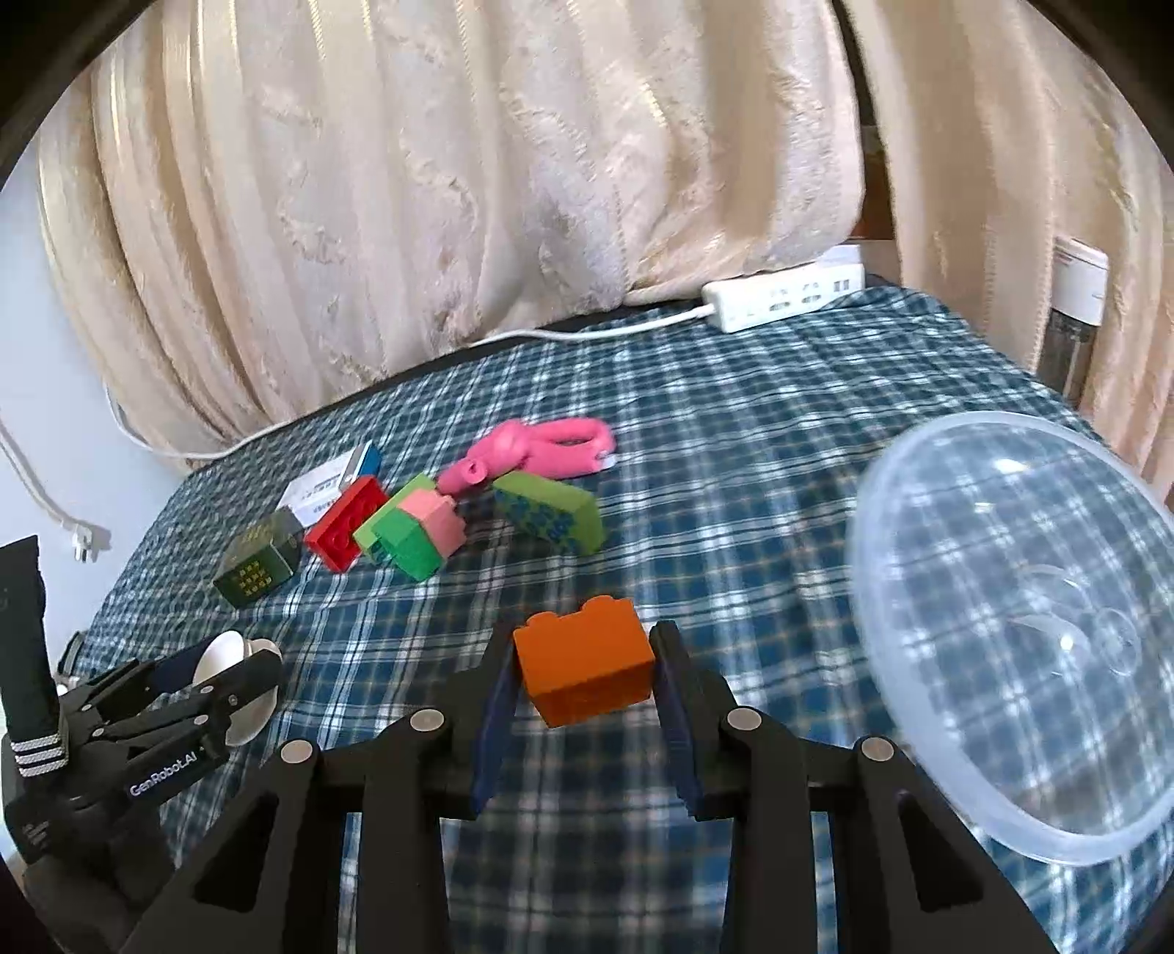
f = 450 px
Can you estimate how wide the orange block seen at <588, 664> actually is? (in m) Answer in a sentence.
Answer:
The physical width of the orange block seen at <588, 664> comes out to 0.031 m.
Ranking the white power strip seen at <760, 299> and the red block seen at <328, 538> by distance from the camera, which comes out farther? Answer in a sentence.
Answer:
Looking at the white power strip seen at <760, 299> and the red block seen at <328, 538>, the one further back is the white power strip.
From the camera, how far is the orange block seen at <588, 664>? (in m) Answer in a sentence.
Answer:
Along the camera's viewing axis, the orange block seen at <588, 664> is 0.102 m out.
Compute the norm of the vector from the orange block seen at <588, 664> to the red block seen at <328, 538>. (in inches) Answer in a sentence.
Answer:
The direct distance between the orange block seen at <588, 664> and the red block seen at <328, 538> works out to 9.2 in.
